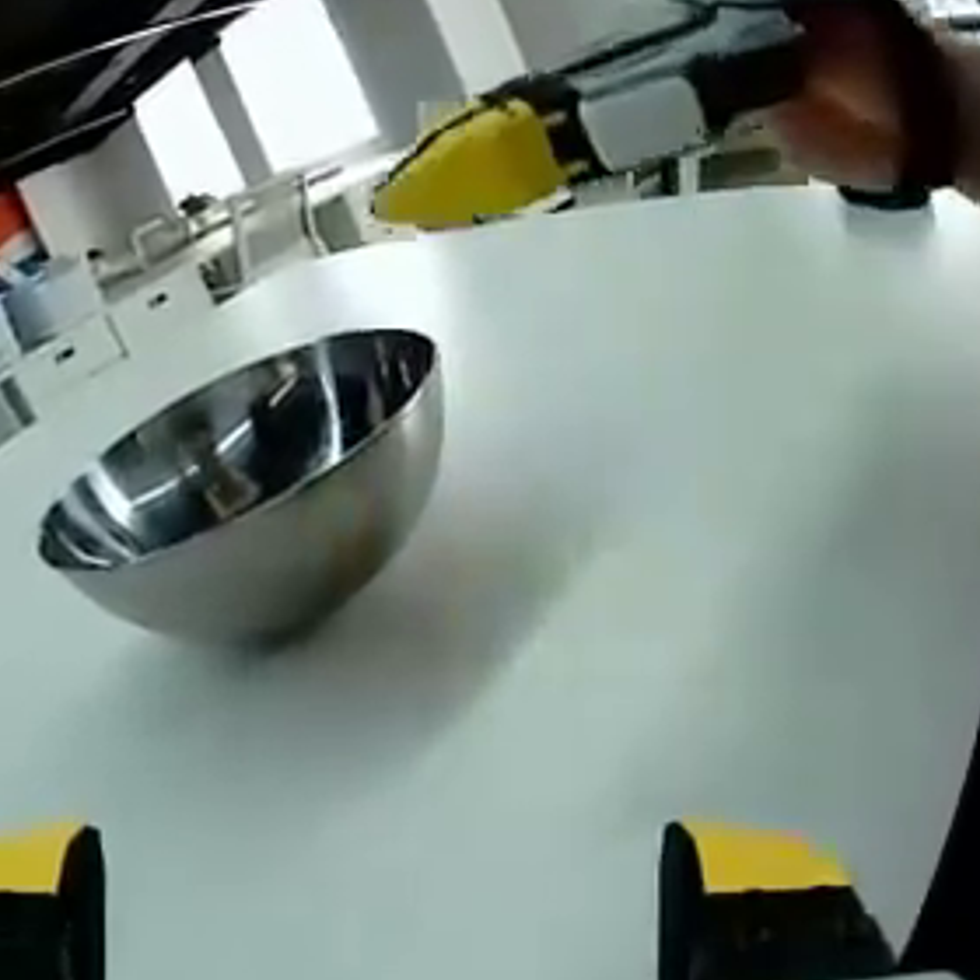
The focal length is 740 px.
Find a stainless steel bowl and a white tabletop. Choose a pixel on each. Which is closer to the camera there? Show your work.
Stainless steel bowl: pixel (246, 477), depth ≈ 38.5 cm
White tabletop: pixel (642, 537), depth ≈ 30.1 cm
Comparison: 30.1 < 38.5
Answer: white tabletop
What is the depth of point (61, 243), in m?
6.416
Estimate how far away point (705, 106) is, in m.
0.167
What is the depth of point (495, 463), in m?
0.408
